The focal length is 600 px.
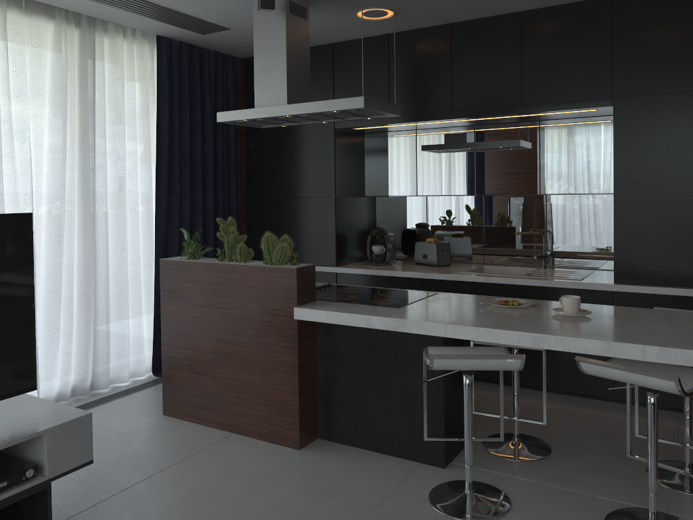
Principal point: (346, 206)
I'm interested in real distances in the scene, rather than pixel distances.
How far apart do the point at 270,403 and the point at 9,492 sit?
139cm

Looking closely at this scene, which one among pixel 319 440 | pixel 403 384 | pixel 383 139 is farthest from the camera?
pixel 383 139

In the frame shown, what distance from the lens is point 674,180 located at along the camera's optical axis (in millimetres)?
3553

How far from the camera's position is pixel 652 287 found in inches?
142

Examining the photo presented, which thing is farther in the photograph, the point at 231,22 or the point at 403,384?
the point at 231,22

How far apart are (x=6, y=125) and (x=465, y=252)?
135 inches

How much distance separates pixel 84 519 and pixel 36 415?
540 mm

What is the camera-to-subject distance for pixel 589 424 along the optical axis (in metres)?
3.45

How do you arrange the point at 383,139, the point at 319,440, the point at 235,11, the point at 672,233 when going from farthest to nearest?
the point at 383,139 → the point at 235,11 → the point at 672,233 → the point at 319,440

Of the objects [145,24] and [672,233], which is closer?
[672,233]

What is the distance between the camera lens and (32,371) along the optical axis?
2352 millimetres

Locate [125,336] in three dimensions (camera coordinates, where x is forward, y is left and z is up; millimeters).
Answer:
(4283, 1583, -928)

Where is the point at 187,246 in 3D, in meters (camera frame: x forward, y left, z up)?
(3.65, 0.97, -0.24)

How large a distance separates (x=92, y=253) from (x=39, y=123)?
91 cm

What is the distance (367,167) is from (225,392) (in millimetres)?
2414

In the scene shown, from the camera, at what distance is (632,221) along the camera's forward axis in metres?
3.67

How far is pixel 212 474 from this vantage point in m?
2.88

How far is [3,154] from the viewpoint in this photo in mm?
3595

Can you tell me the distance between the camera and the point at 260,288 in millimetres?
3256

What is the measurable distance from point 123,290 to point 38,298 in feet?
2.03

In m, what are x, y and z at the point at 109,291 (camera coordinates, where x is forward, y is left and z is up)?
(4.25, 1.68, -0.60)

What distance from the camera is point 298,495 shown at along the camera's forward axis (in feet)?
8.77

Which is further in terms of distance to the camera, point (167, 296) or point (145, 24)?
point (145, 24)
